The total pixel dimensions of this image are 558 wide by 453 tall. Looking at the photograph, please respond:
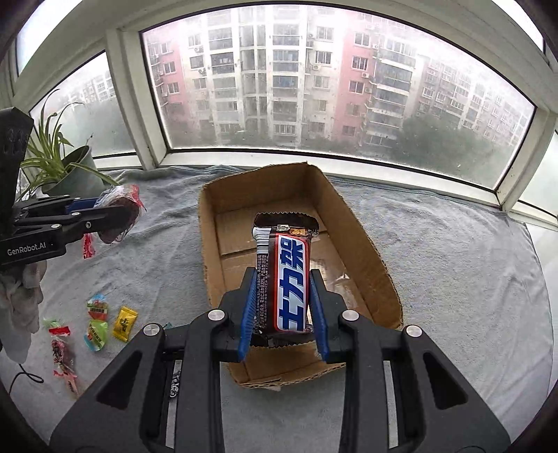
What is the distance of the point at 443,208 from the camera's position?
13.32 inches

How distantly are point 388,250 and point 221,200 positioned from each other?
0.837ft

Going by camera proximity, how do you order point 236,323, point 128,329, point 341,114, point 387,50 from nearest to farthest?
point 236,323, point 128,329, point 387,50, point 341,114

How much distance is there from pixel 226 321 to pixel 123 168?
1.728 ft

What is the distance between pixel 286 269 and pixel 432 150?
0.415 meters

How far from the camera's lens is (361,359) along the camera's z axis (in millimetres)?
54

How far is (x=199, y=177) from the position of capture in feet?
1.246

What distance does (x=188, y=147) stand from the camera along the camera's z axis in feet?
1.360

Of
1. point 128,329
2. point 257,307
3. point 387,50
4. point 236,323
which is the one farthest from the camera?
point 387,50

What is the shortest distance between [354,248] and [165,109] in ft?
1.385

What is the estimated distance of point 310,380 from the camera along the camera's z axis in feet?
0.585

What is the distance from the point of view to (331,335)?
0.232 feet

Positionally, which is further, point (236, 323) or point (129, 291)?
point (129, 291)

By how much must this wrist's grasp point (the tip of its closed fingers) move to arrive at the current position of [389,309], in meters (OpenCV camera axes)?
(0.110, 0.055, 0.056)

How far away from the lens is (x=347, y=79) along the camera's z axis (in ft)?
0.918

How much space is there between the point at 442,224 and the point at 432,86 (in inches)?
9.77

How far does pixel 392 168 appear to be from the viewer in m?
0.383

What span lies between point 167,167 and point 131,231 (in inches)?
6.22

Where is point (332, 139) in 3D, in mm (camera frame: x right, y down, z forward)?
(96, -149, 370)

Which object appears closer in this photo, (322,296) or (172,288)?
(322,296)

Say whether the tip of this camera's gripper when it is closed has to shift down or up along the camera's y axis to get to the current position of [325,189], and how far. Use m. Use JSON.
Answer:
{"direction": "up", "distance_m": 0.080}

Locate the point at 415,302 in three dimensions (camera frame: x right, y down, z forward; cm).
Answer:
(17.9, 10.9, 22.9)

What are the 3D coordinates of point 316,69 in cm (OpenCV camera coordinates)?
(5.8, -23.7, 27.6)

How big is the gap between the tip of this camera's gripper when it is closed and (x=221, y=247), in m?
0.174

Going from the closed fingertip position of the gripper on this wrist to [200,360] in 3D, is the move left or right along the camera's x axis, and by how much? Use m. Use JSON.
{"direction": "left", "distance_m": 0.026}

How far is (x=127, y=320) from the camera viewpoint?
0.671 ft

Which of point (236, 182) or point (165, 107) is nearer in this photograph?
point (236, 182)
